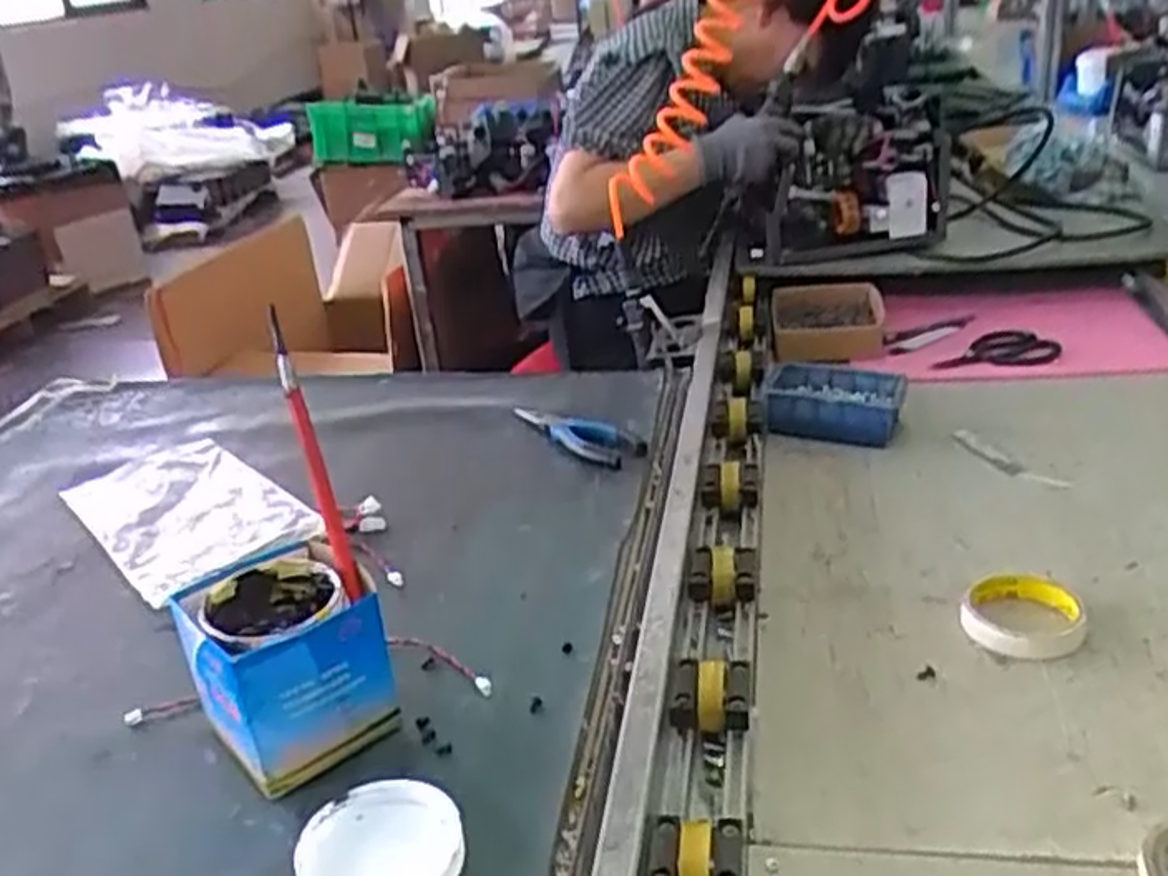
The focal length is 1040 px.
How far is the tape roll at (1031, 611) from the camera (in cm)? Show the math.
Edge pixels: (959, 618), (1087, 618)
Physical size across the view ≈ 9.9 cm
Size in pixels = 1087 - 959 = 128 px
Depth = focal length × physical size / size in pixels = 1040 × 9.9 / 128 = 80.4 cm
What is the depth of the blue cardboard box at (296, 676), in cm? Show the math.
Edge pixels: (248, 558), (336, 765)
Physical size across the view ≈ 13.8 cm
Size in pixels = √((336 - 248)² + (765 - 558)²) = 225 px
Depth = focal length × physical size / size in pixels = 1040 × 13.8 / 225 = 63.8 cm
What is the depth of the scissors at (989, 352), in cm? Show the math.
Edge pixels: (935, 363), (1058, 358)
Physical size across the view ≈ 15.1 cm
Size in pixels = √((1058 - 935)² + (363 - 358)²) = 123 px
Depth = focal length × physical size / size in pixels = 1040 × 15.1 / 123 = 127.7 cm
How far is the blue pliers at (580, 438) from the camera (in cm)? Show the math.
Edge pixels: (513, 413), (647, 449)
Physical size across the view ≈ 13.3 cm
Size in pixels = √((647 - 513)² + (449 - 413)²) = 139 px
Depth = focal length × physical size / size in pixels = 1040 × 13.3 / 139 = 99.5 cm
